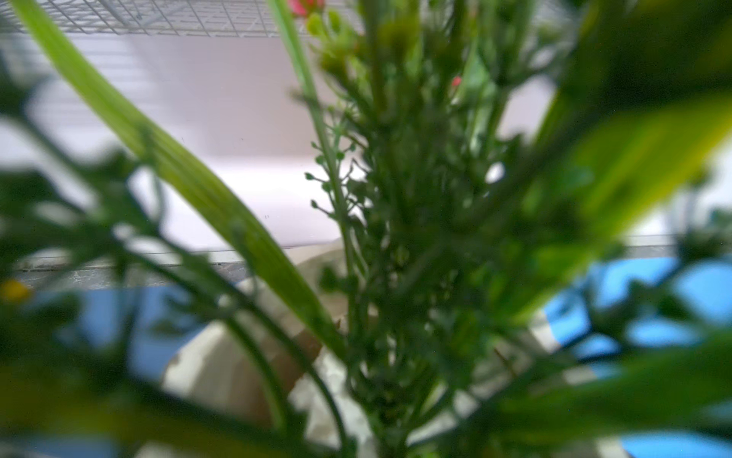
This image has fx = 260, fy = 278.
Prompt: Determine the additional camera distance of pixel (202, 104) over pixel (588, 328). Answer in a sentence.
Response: Pixel (202, 104) is 18.7 cm farther back.

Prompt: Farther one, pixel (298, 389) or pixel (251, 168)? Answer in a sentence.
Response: Pixel (251, 168) is further away.

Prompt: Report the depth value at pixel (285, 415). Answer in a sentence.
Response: The depth is 6.5 cm.

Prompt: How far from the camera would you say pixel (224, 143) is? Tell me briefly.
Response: Close to 28.8 cm.

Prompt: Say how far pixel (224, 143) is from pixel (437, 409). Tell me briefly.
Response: Straight line: 31.0 cm.

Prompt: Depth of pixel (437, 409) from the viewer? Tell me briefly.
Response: Estimated at 8.4 cm.

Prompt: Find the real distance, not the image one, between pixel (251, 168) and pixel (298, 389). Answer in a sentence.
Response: That's roughly 28.9 cm.

